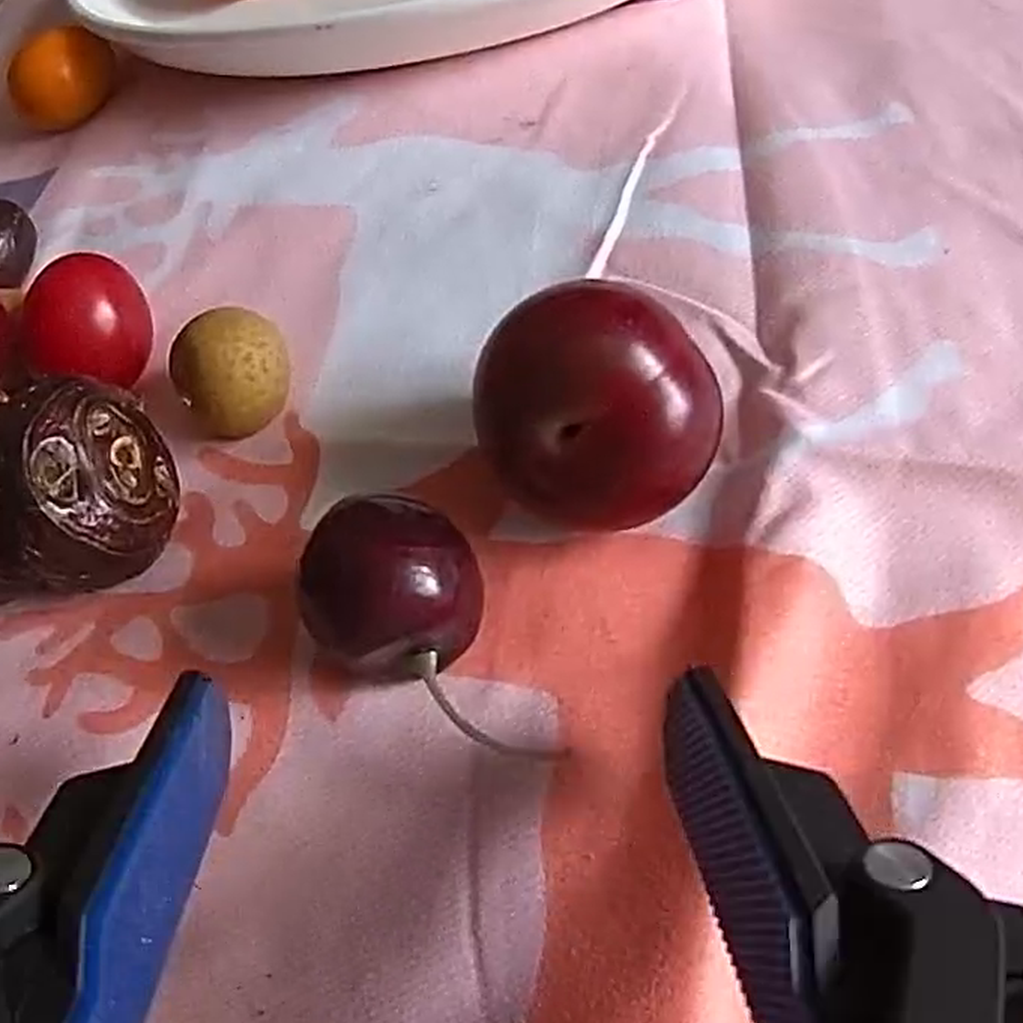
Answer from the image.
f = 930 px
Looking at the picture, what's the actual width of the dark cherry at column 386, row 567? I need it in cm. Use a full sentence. In reality, the dark cherry at column 386, row 567 is 3 centimetres wide.
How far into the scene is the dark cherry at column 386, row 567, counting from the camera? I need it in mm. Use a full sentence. The dark cherry at column 386, row 567 is at a depth of 128 millimetres.
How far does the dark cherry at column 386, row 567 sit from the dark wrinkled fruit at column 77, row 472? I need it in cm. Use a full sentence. The direct distance between the dark wrinkled fruit at column 77, row 472 and the dark cherry at column 386, row 567 works out to 6 centimetres.
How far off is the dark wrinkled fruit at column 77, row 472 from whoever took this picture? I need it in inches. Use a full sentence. The dark wrinkled fruit at column 77, row 472 has a depth from the camera of 6 inches.
